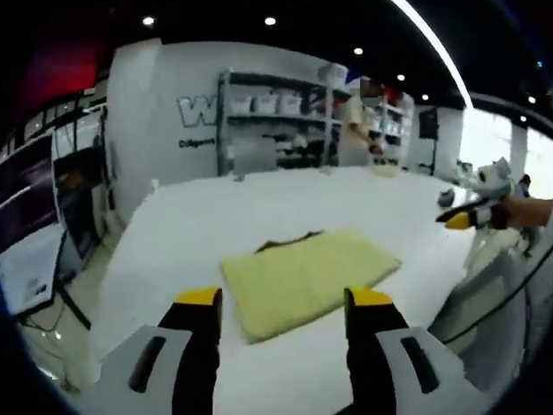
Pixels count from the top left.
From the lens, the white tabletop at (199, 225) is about 56.0 cm away.
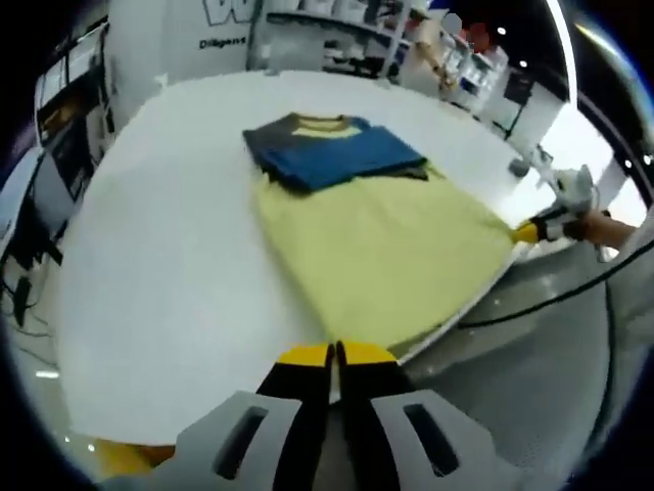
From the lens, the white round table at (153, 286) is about 16.0 cm away.
